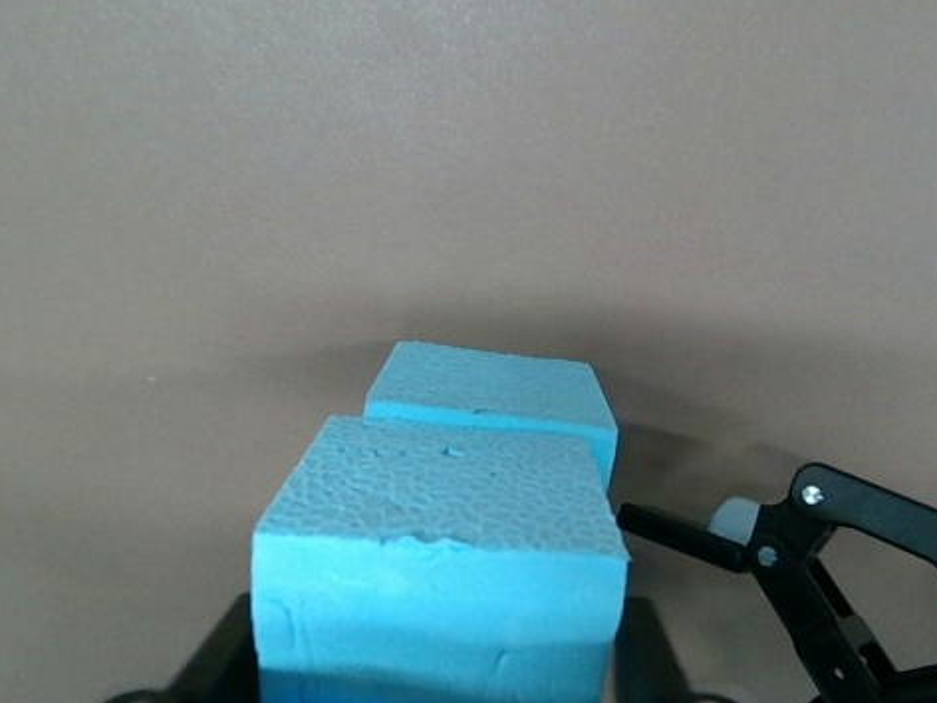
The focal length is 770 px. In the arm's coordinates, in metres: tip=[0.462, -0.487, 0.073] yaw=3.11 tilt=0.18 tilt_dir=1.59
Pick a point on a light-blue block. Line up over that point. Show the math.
Light-blue block: at (429, 380)
Where the gripper would land: (446, 629)
Offset right in the picture ≈ -0.004 m
Offset up in the picture ≈ 0.044 m
Picture right, in the arm's axes = (cos(yaw), sin(yaw)) = (cos(3.11), sin(3.11)) = (-1.000, 0.032)
Picture up, in the arm's axes = (-sin(yaw), cos(yaw)) = (-0.032, -1.000)
Move = offset right × picture right + offset up × picture up = -0.004 × (-1.000, 0.032) + 0.044 × (-0.032, -1.000) = (0.003, -0.044) m
New position = tip + move = (0.462, -0.487) + (0.003, -0.044) = (0.465, -0.531) m
Distance to move = √(0.003² + (-0.044)²) = 0.044 m
Lined up before moving (within 0.02 m)? 0.044 ≥ 0.02, so no
